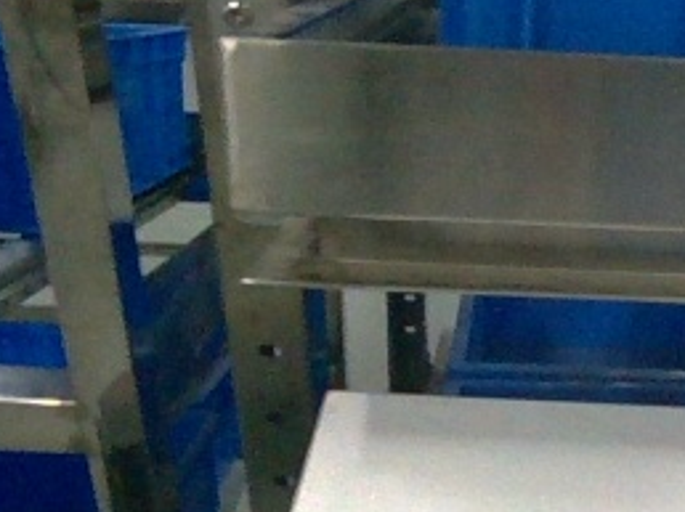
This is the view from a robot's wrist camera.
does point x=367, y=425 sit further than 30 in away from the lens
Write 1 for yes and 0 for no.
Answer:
0
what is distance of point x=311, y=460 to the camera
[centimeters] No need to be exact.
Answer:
49
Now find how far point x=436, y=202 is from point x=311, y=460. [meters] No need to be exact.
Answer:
0.14
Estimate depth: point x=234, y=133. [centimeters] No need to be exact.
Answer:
44
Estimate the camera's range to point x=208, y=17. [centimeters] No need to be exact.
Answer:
56
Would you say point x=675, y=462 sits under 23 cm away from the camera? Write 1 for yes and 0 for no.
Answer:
0
